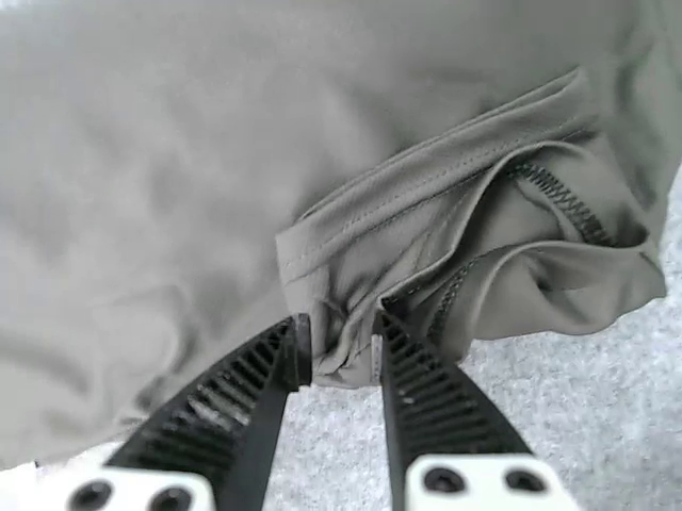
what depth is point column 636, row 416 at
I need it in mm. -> 213 mm.
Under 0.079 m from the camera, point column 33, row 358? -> No.
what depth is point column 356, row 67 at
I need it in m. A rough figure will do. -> 0.16 m.
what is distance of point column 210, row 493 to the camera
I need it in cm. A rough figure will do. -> 7 cm.
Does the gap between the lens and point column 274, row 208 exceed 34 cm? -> No.
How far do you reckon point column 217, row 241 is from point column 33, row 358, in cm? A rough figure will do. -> 9 cm.
